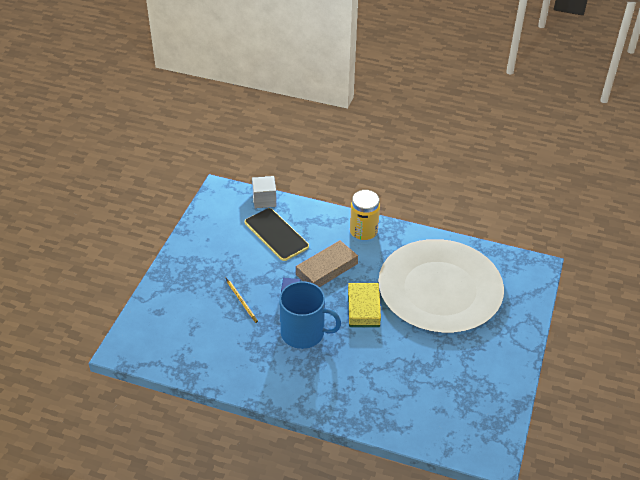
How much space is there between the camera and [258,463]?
7.961ft

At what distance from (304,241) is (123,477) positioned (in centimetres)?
83.4

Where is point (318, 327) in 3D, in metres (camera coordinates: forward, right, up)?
(1.846, -0.003, -0.174)

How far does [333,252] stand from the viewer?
2.02m

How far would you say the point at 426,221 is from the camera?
10.075ft

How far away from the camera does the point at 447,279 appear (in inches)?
78.86

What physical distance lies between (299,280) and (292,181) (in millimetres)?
1284

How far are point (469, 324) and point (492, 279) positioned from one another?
141mm

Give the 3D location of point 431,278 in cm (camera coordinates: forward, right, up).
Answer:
(200.5, 24.1, -8.3)

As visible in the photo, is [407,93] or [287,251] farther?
[407,93]

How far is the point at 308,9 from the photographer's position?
324.3 centimetres

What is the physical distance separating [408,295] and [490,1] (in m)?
2.43

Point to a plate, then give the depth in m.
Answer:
(441, 285), 1.991 m

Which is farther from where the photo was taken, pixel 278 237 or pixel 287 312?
pixel 278 237

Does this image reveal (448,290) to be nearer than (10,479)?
Yes

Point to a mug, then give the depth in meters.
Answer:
(305, 325), 1.820 meters

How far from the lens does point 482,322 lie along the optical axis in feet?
6.24

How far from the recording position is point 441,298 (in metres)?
1.97

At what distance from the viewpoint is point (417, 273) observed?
2014 mm
